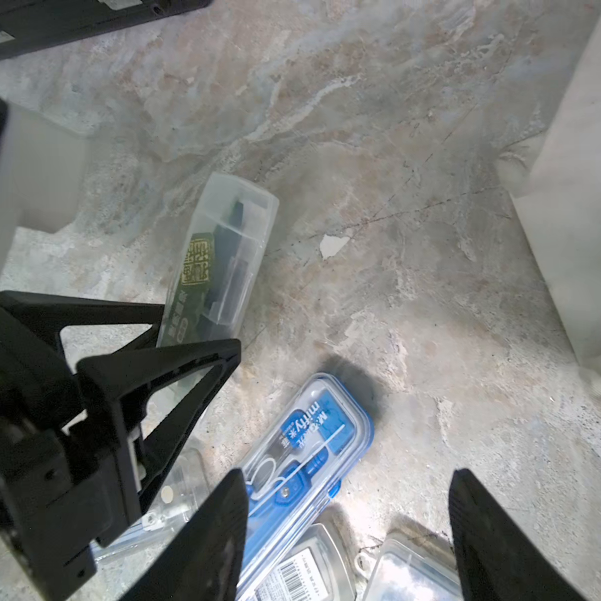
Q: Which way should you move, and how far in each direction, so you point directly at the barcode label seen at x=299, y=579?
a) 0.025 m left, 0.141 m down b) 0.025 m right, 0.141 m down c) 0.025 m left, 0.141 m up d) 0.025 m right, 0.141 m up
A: a)
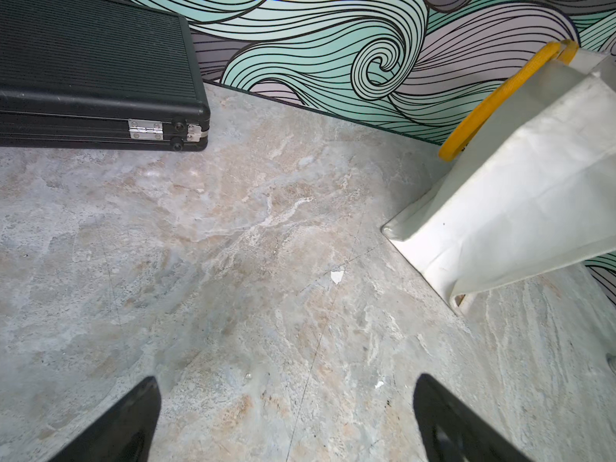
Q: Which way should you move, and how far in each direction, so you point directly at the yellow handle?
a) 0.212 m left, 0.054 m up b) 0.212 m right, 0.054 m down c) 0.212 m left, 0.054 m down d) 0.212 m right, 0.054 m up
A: d)
